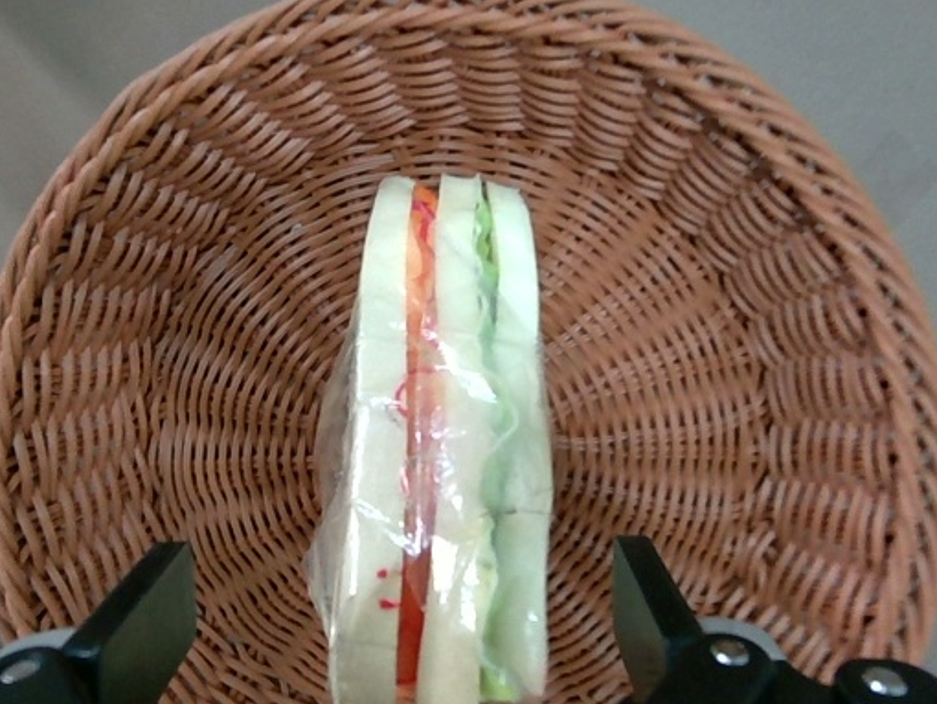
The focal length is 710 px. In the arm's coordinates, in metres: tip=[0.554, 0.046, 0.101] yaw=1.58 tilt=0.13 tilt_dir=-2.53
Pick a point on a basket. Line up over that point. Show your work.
Basket: at (135, 298)
Spot straight below the gripper: (399, 516)
Gap right in the picture ≈ -0.105 m
Gap up in the picture ≈ 0.045 m
Picture right, in the arm's axes = (cos(yaw), sin(yaw)) = (cos(1.58), sin(1.58)) = (-0.009, 1.000)
Picture up, in the arm's axes = (-sin(yaw), cos(yaw)) = (-1.000, -0.009)
Move = gap right × picture right + gap up × picture up = -0.105 × (-0.009, 1.000) + 0.045 × (-1.000, -0.009) = (-0.044, -0.105) m
Goal = tip + move = (0.554, 0.046) + (-0.044, -0.105) = (0.510, -0.059) m
Length of the move = √((-0.044)² + (-0.105)²) = 0.114 m
Lined up already (within 0.02 m)? 0.114 ≥ 0.02, so no
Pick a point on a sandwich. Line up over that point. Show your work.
Sandwich: at (438, 388)
Spot straight below the gripper: (399, 516)
Gap right in the picture ≈ 0.007 m
Gap up in the picture ≈ 0.026 m
Picture right, in the arm's axes = (cos(yaw), sin(yaw)) = (cos(1.58), sin(1.58)) = (-0.009, 1.000)
Picture up, in the arm's axes = (-sin(yaw), cos(yaw)) = (-1.000, -0.009)
Move = gap right × picture right + gap up × picture up = 0.007 × (-0.009, 1.000) + 0.026 × (-1.000, -0.009) = (-0.026, 0.007) m
Goal = tip + move = (0.554, 0.046) + (-0.026, 0.007) = (0.528, 0.053) m
Length of the move = √((-0.026)² + 0.007²) = 0.027 m
Lined up already (within 0.02 m)? 0.027 ≥ 0.02, so no
